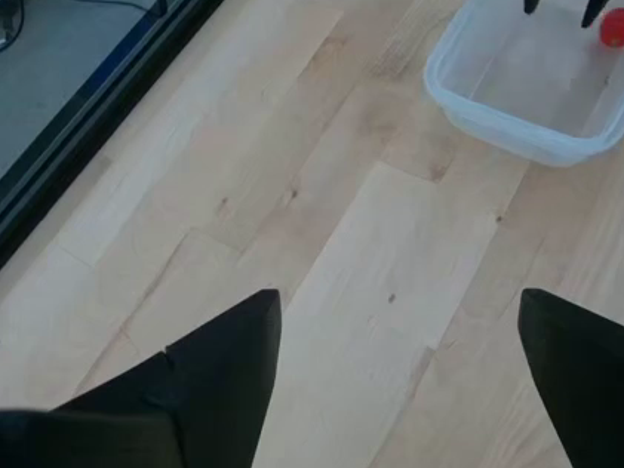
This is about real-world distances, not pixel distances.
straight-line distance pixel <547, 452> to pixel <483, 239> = 0.124 metres
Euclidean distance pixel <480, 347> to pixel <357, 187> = 0.131 metres
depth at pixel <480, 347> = 0.268 metres
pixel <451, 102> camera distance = 0.280 metres
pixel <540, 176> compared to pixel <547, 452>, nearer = pixel <547, 452>
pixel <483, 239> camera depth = 0.291 metres
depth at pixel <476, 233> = 0.294 metres
